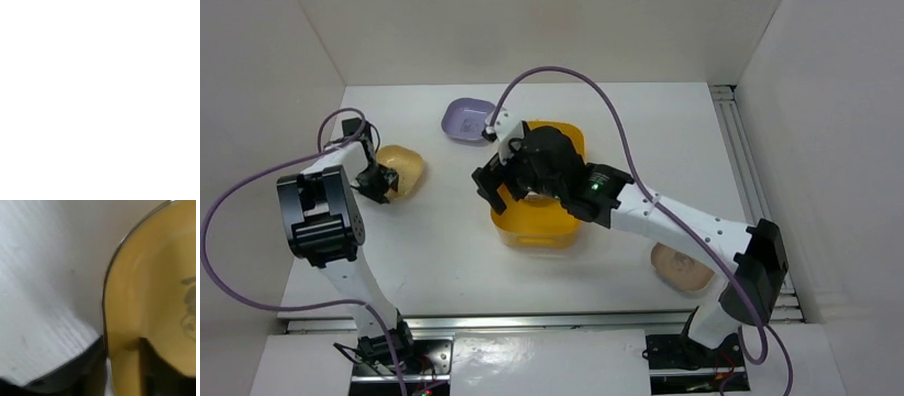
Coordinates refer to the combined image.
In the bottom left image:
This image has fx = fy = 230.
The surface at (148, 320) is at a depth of 13.5 centimeters.
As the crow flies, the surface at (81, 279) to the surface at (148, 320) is 4.5 centimeters.
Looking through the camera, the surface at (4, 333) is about 14.7 centimeters away.
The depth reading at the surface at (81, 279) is 13.0 centimeters.
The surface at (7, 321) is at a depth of 14.3 centimeters.
